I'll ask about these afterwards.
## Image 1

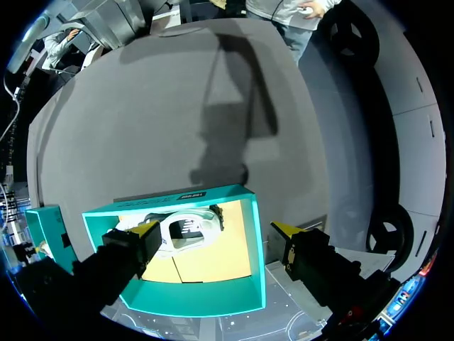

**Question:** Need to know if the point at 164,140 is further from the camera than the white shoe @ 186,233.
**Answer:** Yep

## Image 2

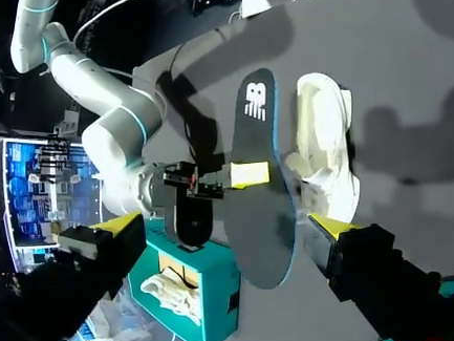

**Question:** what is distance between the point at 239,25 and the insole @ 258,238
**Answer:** 53.6 centimetres

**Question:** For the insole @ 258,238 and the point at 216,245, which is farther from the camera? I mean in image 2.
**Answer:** The point at 216,245

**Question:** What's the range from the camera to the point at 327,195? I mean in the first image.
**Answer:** 38.0 centimetres

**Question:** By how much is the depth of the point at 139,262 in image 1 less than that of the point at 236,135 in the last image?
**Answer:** 21.1 centimetres

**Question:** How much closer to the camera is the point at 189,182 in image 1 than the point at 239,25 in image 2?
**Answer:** 14.1 centimetres

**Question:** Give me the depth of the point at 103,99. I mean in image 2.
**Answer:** 38.5 centimetres

